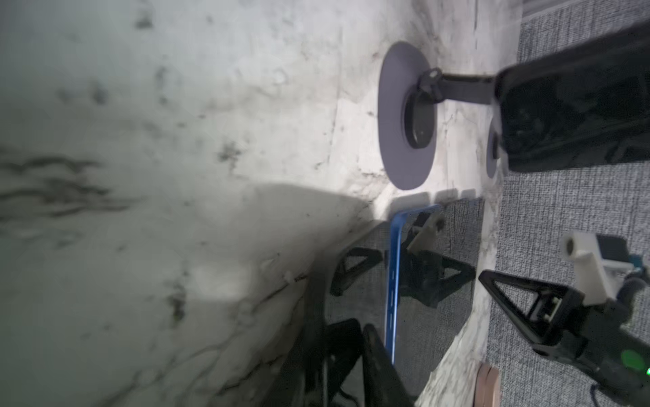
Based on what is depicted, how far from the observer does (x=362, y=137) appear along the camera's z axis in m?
0.112

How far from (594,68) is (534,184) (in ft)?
1.691

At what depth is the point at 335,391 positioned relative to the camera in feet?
0.295

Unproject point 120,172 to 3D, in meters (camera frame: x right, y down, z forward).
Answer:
(-0.048, -0.008, 0.051)

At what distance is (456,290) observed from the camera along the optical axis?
8.89 inches

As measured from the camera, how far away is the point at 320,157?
94 mm

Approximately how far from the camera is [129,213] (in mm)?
53

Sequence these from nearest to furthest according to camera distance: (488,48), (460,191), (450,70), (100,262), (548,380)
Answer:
1. (100,262)
2. (450,70)
3. (460,191)
4. (488,48)
5. (548,380)

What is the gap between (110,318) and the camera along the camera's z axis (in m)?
0.052

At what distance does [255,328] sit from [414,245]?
0.339 feet

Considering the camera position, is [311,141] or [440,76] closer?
[311,141]

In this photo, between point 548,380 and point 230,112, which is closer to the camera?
point 230,112

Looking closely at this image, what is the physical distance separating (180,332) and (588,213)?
630 millimetres

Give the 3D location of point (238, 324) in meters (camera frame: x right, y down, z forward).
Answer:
(-0.031, 0.035, 0.074)

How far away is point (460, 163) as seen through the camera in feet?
0.761

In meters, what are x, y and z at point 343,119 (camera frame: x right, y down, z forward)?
(0.004, -0.037, 0.102)

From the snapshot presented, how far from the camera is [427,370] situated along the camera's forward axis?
0.190 meters

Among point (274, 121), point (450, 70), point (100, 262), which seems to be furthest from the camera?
point (450, 70)

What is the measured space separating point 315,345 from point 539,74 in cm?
12.2

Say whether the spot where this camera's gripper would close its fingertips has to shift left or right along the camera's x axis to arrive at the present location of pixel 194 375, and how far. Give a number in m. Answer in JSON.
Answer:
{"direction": "left", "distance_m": 0.040}

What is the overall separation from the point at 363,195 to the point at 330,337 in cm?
6.3

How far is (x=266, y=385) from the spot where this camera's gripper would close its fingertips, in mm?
28

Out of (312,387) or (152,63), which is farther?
(312,387)

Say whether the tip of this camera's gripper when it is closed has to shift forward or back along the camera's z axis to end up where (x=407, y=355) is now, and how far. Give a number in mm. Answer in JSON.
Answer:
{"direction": "forward", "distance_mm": 59}

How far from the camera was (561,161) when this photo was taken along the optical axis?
0.114 m

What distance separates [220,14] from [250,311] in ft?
0.275

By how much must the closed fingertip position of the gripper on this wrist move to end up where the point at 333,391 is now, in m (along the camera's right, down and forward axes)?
(0.000, 0.016, -0.005)
